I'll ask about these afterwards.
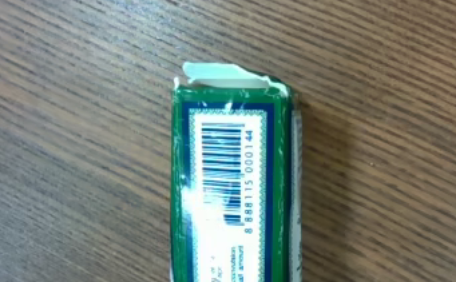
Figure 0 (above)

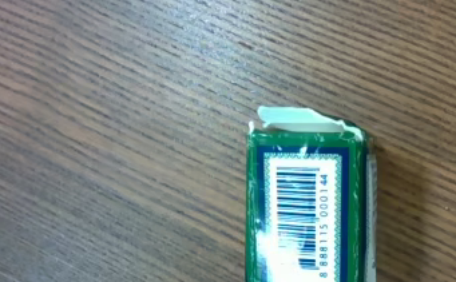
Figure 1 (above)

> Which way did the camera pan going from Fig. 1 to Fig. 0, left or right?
right
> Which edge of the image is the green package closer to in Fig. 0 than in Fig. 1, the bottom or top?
top
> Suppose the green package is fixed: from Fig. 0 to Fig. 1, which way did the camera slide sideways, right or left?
left
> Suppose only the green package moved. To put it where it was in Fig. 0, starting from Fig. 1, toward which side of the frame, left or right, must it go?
left
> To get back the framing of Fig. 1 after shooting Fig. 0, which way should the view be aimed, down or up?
up
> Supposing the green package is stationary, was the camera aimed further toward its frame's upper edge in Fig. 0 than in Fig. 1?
no
